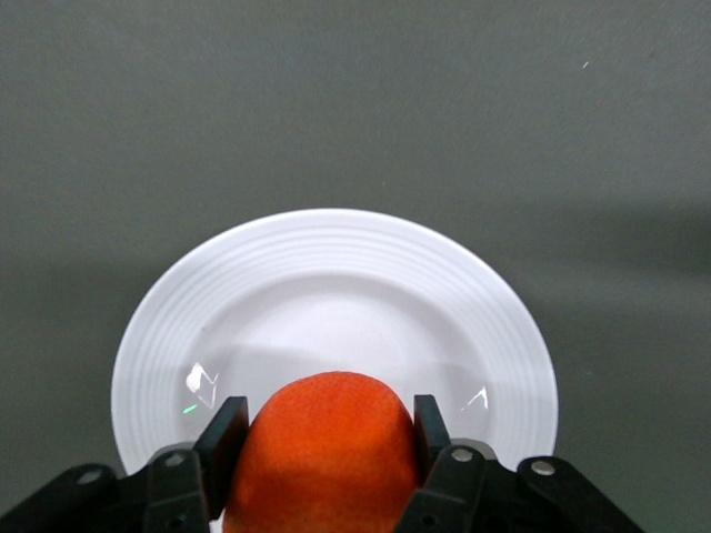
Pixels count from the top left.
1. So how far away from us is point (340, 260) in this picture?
Maybe 20.4 cm.
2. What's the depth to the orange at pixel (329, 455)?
12.0 cm from the camera.
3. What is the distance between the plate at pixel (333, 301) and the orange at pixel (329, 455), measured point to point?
10.9 cm
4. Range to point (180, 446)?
Approximately 12.1 cm.
